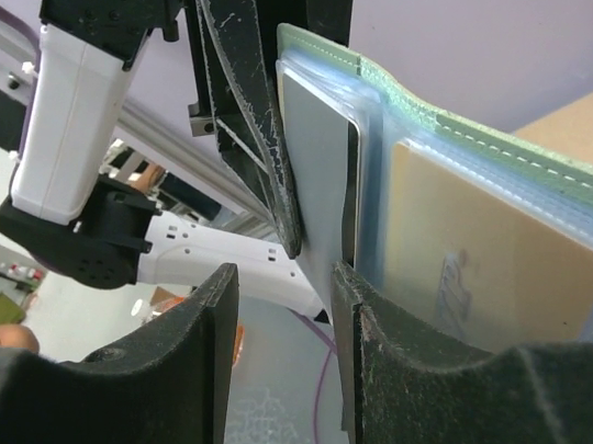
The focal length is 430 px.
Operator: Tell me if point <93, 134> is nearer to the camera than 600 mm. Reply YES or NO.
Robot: YES.
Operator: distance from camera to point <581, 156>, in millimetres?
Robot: Around 492 mm.
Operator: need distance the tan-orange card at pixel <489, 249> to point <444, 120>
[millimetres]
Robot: Around 31 mm.
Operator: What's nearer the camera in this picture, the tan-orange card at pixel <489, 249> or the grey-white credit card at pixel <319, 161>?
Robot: The tan-orange card.
